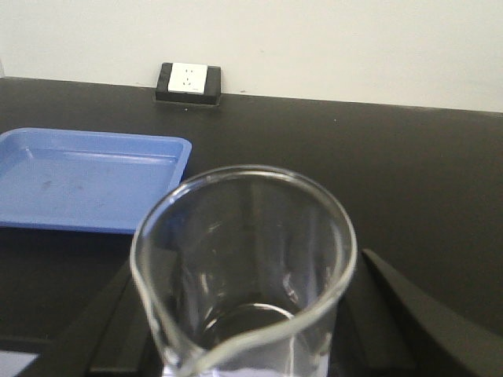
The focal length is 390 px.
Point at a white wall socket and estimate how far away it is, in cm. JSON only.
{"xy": [187, 78], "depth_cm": 95.0}
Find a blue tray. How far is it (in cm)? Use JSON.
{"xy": [86, 181], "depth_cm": 62.5}
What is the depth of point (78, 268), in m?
0.470
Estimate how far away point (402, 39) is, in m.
0.926
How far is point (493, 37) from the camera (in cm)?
91.0
